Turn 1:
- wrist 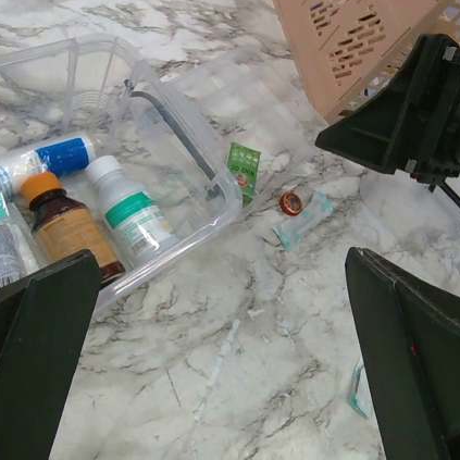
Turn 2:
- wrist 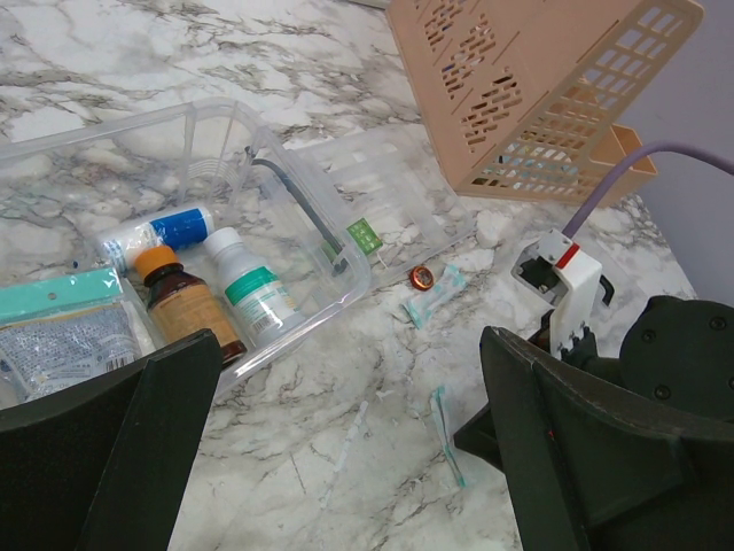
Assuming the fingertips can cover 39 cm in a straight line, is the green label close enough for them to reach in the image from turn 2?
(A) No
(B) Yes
B
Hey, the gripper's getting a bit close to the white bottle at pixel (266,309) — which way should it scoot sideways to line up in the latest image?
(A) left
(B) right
A
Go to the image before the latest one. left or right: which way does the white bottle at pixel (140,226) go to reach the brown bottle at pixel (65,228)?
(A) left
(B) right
A
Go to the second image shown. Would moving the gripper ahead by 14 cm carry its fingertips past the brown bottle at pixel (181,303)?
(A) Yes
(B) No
A
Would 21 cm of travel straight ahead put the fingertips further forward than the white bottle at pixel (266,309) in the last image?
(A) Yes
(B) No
A
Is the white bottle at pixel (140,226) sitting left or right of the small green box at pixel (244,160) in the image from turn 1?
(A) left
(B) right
A
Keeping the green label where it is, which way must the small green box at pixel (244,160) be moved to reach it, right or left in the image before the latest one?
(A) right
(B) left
B
